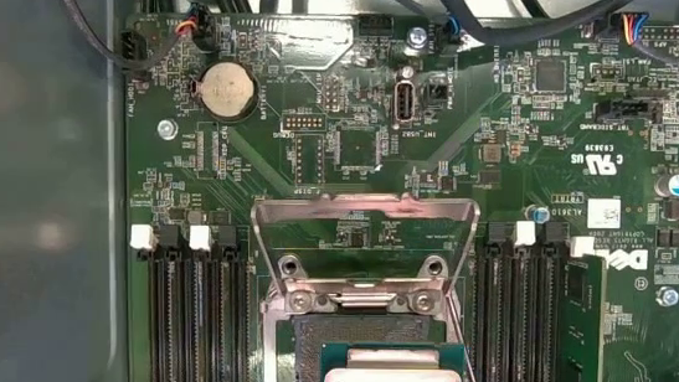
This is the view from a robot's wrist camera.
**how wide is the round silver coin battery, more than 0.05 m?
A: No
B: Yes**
A

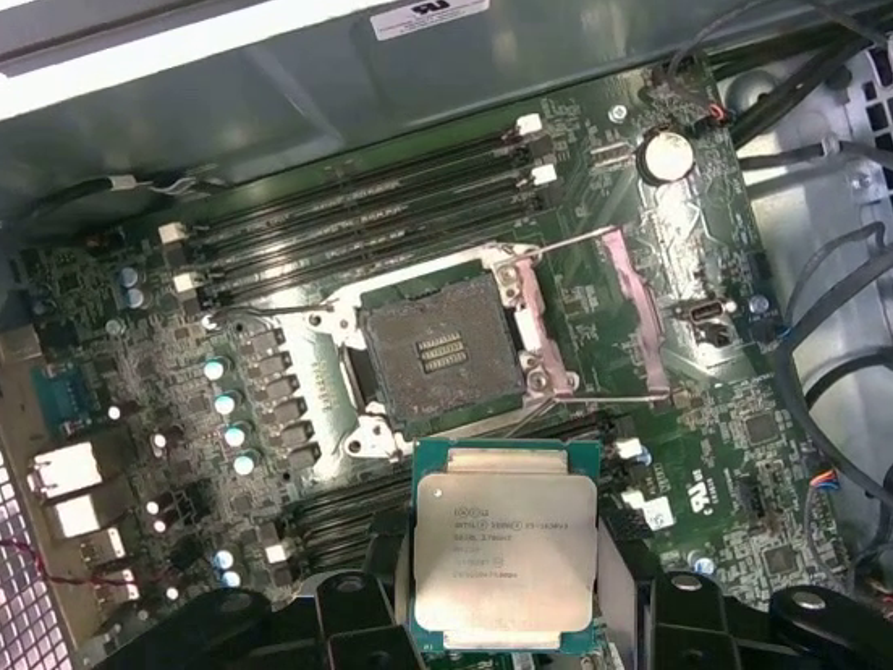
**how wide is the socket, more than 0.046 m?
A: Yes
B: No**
A

